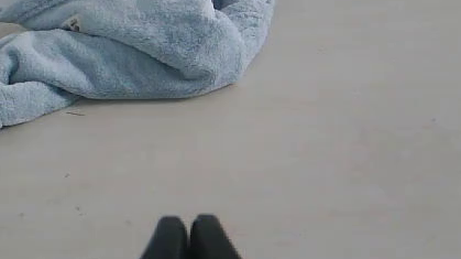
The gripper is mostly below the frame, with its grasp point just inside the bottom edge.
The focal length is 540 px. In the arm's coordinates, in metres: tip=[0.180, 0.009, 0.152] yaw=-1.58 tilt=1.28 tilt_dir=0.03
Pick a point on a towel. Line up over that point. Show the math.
Towel: at (122, 36)
Where the gripper would land: below the image
Error right in the image ≈ -0.073 m
Error up in the image ≈ 0.343 m
Image right, in the arm's axes = (cos(yaw), sin(yaw)) = (cos(-1.58), sin(-1.58)) = (-0.009, -1.000)
Image up, in the arm's axes = (-sin(yaw), cos(yaw)) = (1.000, -0.009)
Move = error right * image right + error up * image up = -0.073 * (-0.009, -1.000) + 0.343 * (1.000, -0.009) = (0.344, 0.070) m
Goal = tip + move = (0.180, 0.009) + (0.344, 0.070) = (0.524, 0.079) m
Length of the move = sqrt(0.344^2 + 0.070^2) = 0.351 m
Lined up before moving (within 0.02 m)? 0.351 >= 0.02, so no
